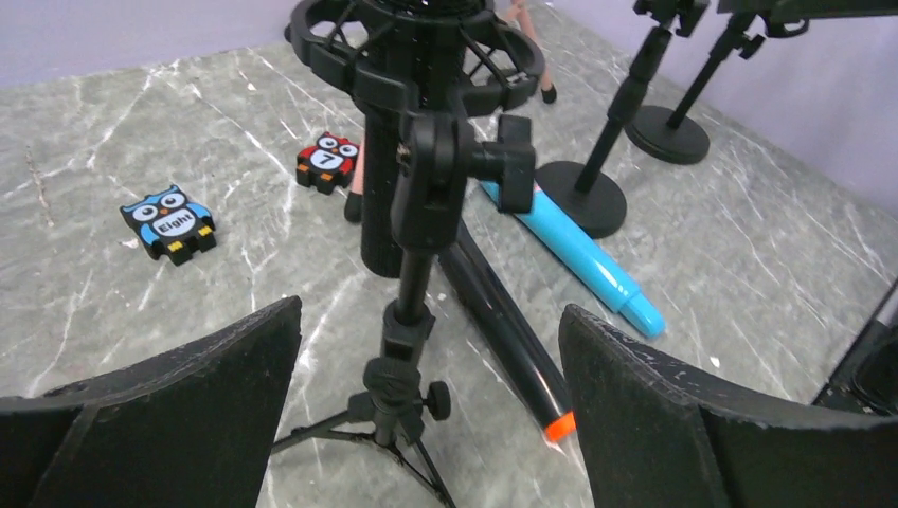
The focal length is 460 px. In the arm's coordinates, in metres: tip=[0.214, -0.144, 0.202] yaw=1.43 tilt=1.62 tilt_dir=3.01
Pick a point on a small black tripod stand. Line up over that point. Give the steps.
Small black tripod stand: pixel (409, 350)
Going straight down, the gripper lands at: (413, 373)
Offset right in the picture ≈ -0.004 m
Offset up in the picture ≈ 0.006 m
Picture right, in the arm's axes = (cos(yaw), sin(yaw)) = (cos(1.43), sin(1.43)) = (0.140, 0.990)
Picture up, in the arm's axes = (-sin(yaw), cos(yaw)) = (-0.990, 0.140)
Move = offset right × picture right + offset up × picture up = -0.004 × (0.140, 0.990) + 0.006 × (-0.990, 0.140) = (-0.006, -0.003) m
Target = tip + move = (0.214, -0.144) + (-0.006, -0.003) = (0.208, -0.147) m
Distance to move = √((-0.006)² + (-0.003)²) = 0.007 m
Already lined up (within 0.02 m)? 0.007 < 0.02, so yes
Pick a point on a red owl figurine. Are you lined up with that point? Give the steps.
Red owl figurine: pixel (337, 159)
Going straight down, the gripper lands at: (413, 373)
Offset right in the picture ≈ -0.081 m
Offset up in the picture ≈ 0.288 m
Picture right, in the arm's axes = (cos(yaw), sin(yaw)) = (cos(1.43), sin(1.43)) = (0.140, 0.990)
Picture up, in the arm's axes = (-sin(yaw), cos(yaw)) = (-0.990, 0.140)
Move = offset right × picture right + offset up × picture up = -0.081 × (0.140, 0.990) + 0.288 × (-0.990, 0.140) = (-0.296, -0.040) m
Target = tip + move = (0.214, -0.144) + (-0.296, -0.040) = (-0.082, -0.184) m
Distance to move = √((-0.296)² + (-0.040)²) = 0.299 m
Lined up (within 0.02 m)? 0.299 ≥ 0.02, so no
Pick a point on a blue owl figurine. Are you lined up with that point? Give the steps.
Blue owl figurine: pixel (169, 220)
Going straight down, the gripper lands at: (413, 373)
Offset right in the picture ≈ -0.198 m
Offset up in the picture ≈ 0.181 m
Picture right, in the arm's axes = (cos(yaw), sin(yaw)) = (cos(1.43), sin(1.43)) = (0.140, 0.990)
Picture up, in the arm's axes = (-sin(yaw), cos(yaw)) = (-0.990, 0.140)
Move = offset right × picture right + offset up × picture up = -0.198 × (0.140, 0.990) + 0.181 × (-0.990, 0.140) = (-0.207, -0.171) m
Target = tip + move = (0.214, -0.144) + (-0.207, -0.171) = (0.007, -0.315) m
Distance to move = √((-0.207)² + (-0.171)²) = 0.268 m
Lined up (within 0.02 m)? 0.268 ≥ 0.02, so no
